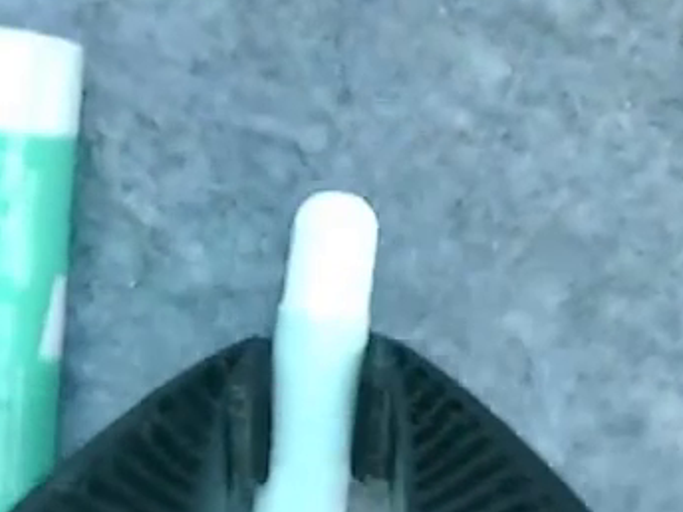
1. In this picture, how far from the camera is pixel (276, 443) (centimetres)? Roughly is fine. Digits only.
12
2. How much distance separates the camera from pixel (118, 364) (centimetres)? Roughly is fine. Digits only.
13
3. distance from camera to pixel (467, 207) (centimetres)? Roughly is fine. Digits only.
12
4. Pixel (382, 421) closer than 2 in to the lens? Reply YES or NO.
NO.
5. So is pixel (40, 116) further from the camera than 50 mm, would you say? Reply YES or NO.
YES.
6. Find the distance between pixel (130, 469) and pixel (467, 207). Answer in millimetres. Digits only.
54
